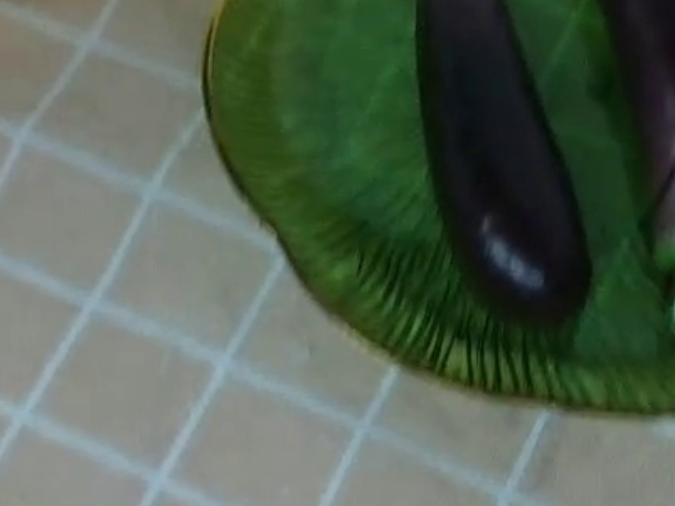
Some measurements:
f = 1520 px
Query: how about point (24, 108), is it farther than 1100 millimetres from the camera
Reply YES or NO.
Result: NO
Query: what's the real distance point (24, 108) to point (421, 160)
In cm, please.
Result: 13.3 centimetres
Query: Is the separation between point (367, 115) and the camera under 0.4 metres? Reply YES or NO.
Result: NO
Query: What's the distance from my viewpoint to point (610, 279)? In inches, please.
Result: 18.6 inches
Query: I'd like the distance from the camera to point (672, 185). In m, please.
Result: 0.452 metres
